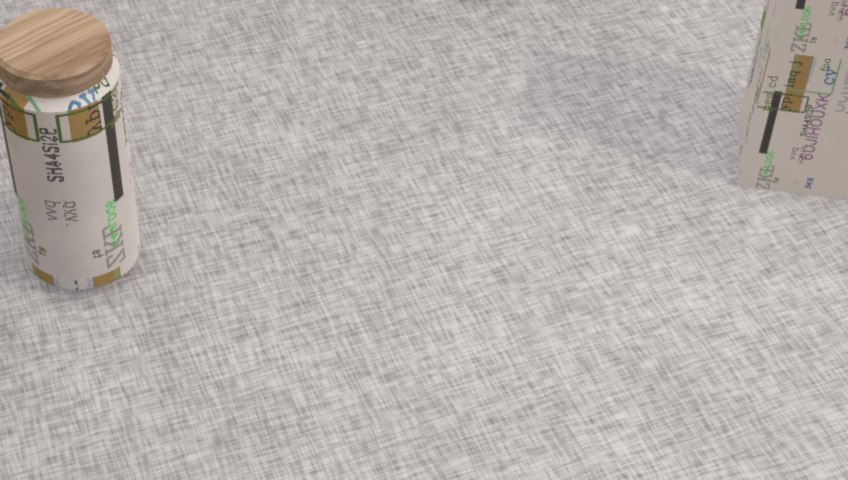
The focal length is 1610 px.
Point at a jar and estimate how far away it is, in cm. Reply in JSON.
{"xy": [68, 147], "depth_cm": 80.3}
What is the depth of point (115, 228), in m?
0.857
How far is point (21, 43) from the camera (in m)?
0.791
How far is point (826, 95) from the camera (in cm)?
90.8
